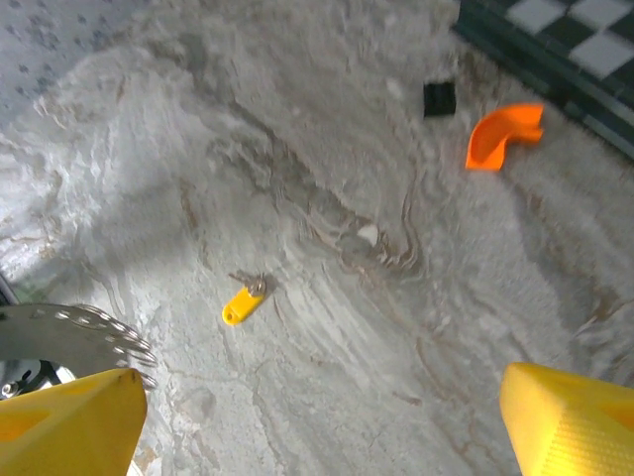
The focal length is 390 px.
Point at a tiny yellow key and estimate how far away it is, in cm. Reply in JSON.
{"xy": [250, 297], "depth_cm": 36.8}
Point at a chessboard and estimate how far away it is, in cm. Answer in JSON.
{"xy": [569, 49], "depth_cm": 35.9}
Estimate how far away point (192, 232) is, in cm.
41.3
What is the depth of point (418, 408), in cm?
30.4
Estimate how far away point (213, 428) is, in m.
0.33
